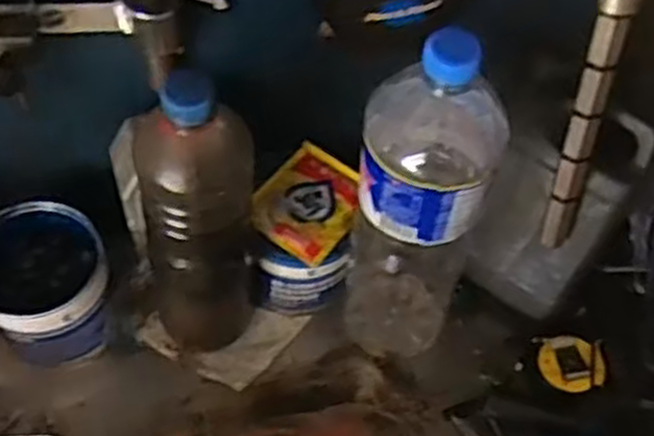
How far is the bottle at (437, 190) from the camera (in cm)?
56.6
